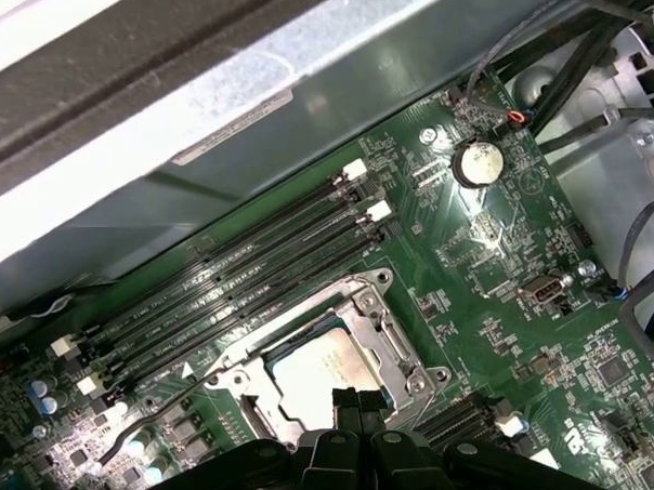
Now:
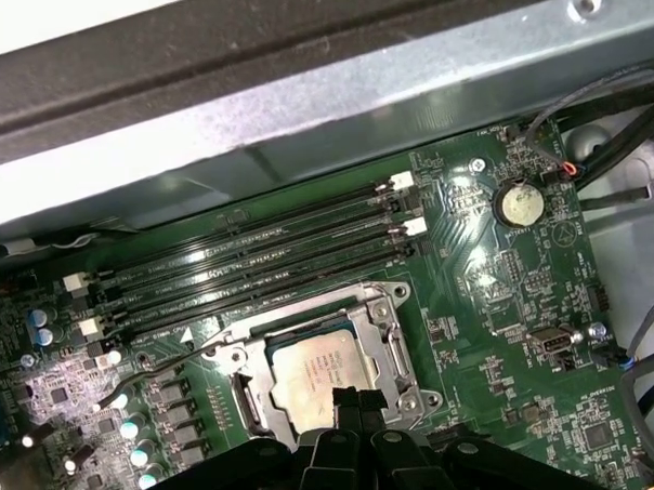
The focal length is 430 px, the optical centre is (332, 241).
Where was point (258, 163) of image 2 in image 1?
[193, 192]
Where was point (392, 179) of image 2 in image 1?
[344, 169]
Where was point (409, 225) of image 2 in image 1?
[373, 211]
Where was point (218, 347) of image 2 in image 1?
[219, 374]
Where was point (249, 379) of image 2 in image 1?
[256, 397]
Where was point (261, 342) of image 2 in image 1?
[258, 359]
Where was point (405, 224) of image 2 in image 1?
[368, 211]
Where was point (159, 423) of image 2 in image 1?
[181, 461]
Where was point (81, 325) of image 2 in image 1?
[80, 385]
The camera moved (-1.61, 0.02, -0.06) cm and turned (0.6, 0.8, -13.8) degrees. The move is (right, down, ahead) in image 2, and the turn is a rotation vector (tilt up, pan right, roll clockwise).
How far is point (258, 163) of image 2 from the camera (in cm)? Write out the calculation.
Same point in image 1: (193, 192)
Lens distortion: small
With the camera's turn undone = (193, 192) rotated by (-0.6, -0.8, 13.8) degrees = (202, 164)
Disparity in x = 202 − 258 = -56 px
Pixels from centre = 202 − 332 = -130 px
Depth = (focal length × move right − pixels from centre × move ahead) / disparity = (430 × (-1.61) − (-130) × (-0.06)) / (-56) = (-692.3 − 7.8) / (-56) = -700.1 / (-56) = 12.5 cm
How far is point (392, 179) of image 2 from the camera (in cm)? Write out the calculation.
Same point in image 1: (344, 169)
Lens distortion: small
With the camera's turn undone = (344, 169) rotated by (-0.6, -0.8, 13.8) degrees = (354, 178)
Disparity in x = 354 − 392 = -38 px
Pixels from centre = 354 − 332 = 22 px
Depth = (focal length × move right − pixels from centre × move ahead) / disparity = (430 × (-1.61) − 22 × (-0.06)) / (-38) = (-692.3 − (-1.32)) / (-38) = -690.98 / (-38) = 18.2 cm
